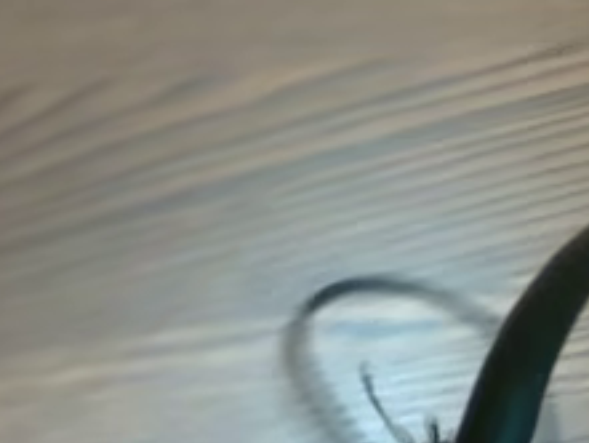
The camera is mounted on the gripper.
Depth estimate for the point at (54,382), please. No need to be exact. In camera coordinates, the point at (54,382) has a depth of 0.36 m.
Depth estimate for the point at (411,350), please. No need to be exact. In camera coordinates, the point at (411,350) has a depth of 0.37 m.
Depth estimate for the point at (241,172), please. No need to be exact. In camera coordinates, the point at (241,172) has a depth of 0.39 m.
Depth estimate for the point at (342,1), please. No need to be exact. In camera coordinates, the point at (342,1) has a depth of 0.43 m.
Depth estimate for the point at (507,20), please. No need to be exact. In camera coordinates, the point at (507,20) has a depth of 0.43 m.
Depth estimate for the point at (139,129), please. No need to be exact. In camera coordinates, the point at (139,129) has a depth of 0.40 m.
